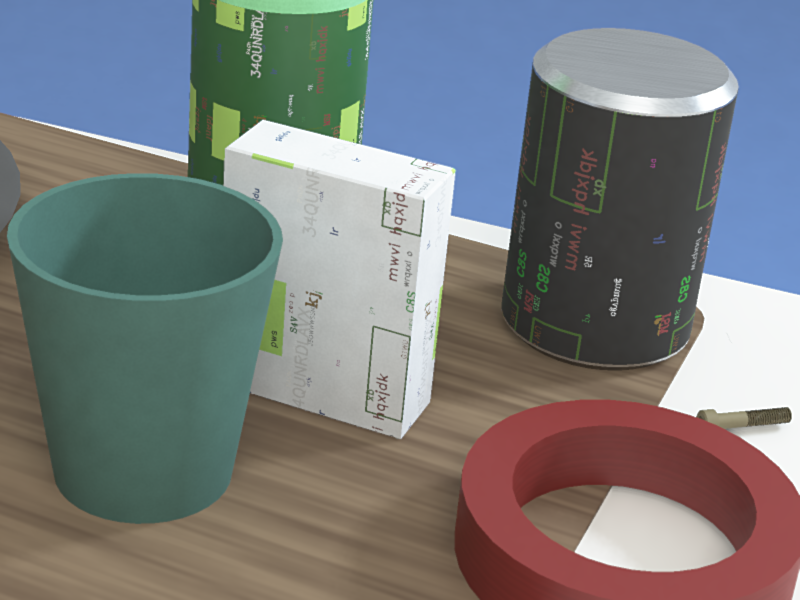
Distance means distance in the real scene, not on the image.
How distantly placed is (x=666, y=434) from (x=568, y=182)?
0.100 meters

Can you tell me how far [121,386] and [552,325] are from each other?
7.54 inches

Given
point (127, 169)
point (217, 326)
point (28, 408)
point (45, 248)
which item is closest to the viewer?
point (217, 326)

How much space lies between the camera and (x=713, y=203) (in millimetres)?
632

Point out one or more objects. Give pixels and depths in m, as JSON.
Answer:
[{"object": "can", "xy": [616, 196], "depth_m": 0.608}, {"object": "box", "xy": [348, 273], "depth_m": 0.574}]

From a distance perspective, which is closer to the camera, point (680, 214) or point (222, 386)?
point (222, 386)

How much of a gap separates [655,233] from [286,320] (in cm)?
13.5

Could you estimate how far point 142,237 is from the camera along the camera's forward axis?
0.565 m

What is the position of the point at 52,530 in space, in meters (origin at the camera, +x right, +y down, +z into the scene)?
(-0.108, 0.071, 0.537)

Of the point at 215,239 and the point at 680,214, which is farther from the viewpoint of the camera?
the point at 680,214

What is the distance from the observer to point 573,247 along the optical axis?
623 millimetres

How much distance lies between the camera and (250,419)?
0.600 meters

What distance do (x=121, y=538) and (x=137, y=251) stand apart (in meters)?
0.095

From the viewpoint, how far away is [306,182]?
56.5 cm

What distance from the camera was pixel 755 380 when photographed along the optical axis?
0.655m

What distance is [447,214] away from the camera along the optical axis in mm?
577

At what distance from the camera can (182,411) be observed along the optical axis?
52.0cm

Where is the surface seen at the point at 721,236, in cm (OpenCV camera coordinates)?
(39.4, -7.8, 212.9)
